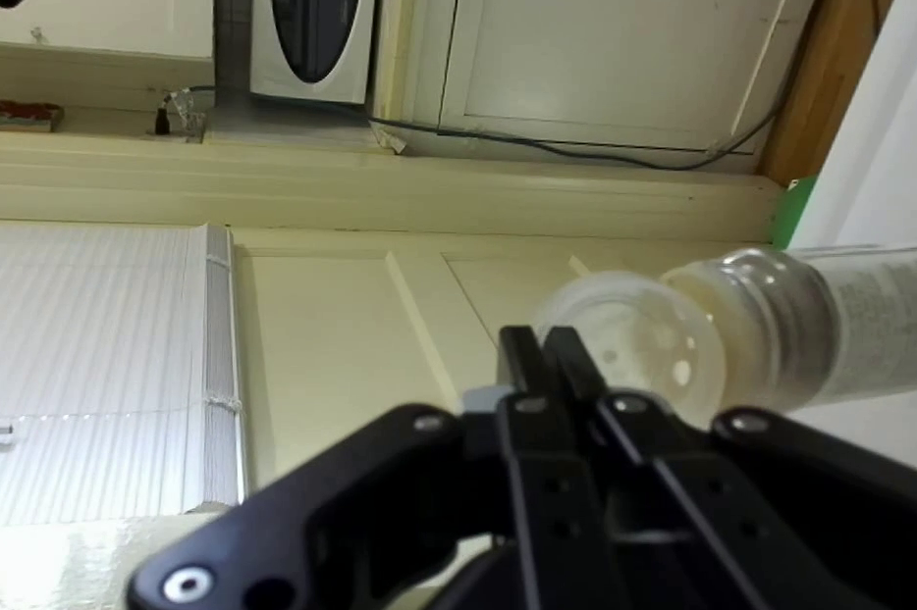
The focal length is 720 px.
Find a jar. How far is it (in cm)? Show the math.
Pixel: (899, 320)
Opposite edges: (775, 250), (798, 408)
Size in pixels = sqrt((798 - 775)^2 + (408 - 250)^2) = 160 px
True size: about 4.3 cm
Depth = focal length * true size / size in pixels = 720 * 4.3 / 160 = 19.4 cm
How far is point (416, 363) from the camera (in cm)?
106.9
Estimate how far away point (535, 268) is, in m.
1.413
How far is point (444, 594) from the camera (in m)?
0.087
